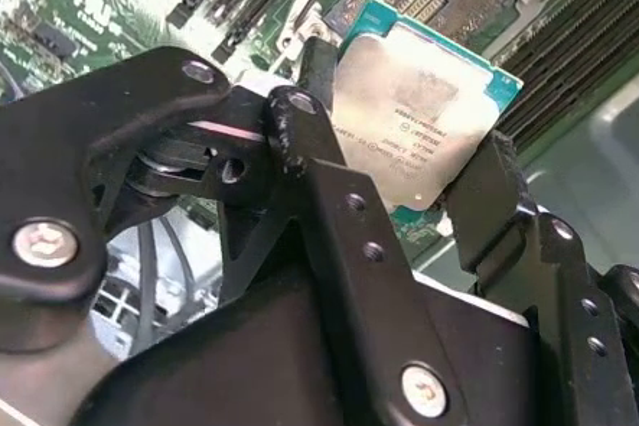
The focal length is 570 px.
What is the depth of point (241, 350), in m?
0.064
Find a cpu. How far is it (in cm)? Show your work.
Pixel: (413, 111)
Edges: (336, 74), (472, 153)
Size in pixels = √((472 − 336)² + (153 − 74)²) = 157 px
Real size ≈ 4.1 cm
Depth = focal length × real size / size in pixels = 570 × 4.1 / 157 = 14.9 cm
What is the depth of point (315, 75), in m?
0.128
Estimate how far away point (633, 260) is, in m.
0.192
